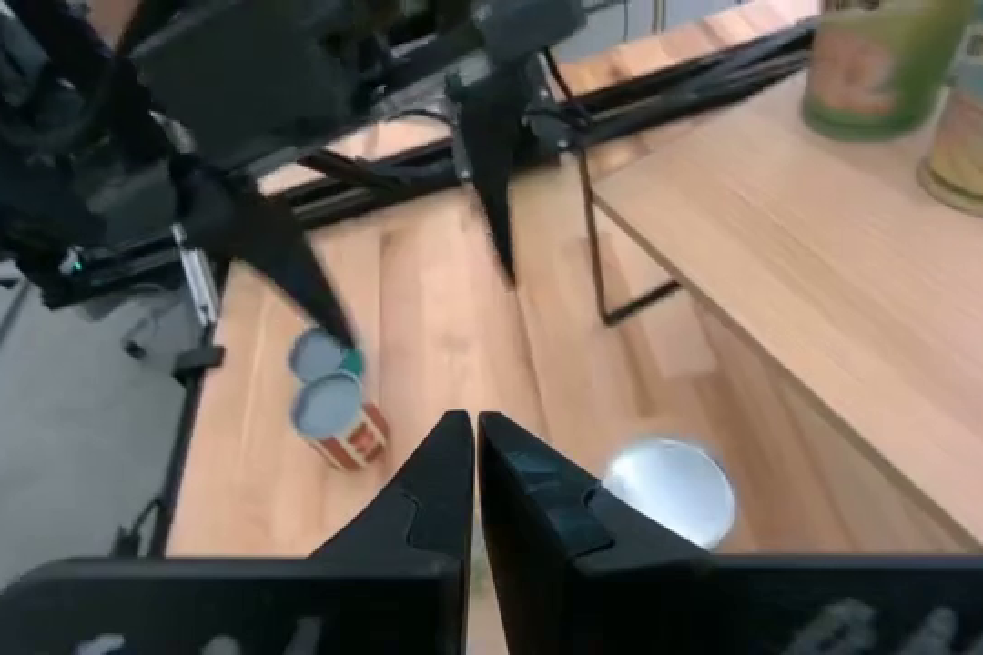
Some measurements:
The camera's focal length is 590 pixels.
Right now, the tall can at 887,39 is 13.1 inches from the gripper tips.
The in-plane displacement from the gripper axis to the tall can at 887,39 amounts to 8.8 inches right and 3.5 inches up.
